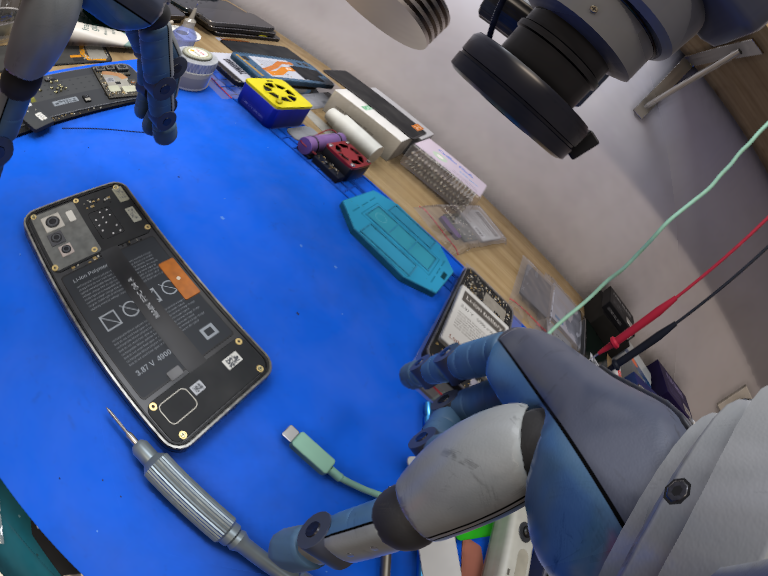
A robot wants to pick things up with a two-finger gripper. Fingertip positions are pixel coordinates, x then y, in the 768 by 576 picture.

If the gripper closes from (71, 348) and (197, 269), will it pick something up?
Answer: Yes

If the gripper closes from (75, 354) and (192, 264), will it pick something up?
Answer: Yes

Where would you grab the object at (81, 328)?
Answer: [[63, 335], [193, 264]]

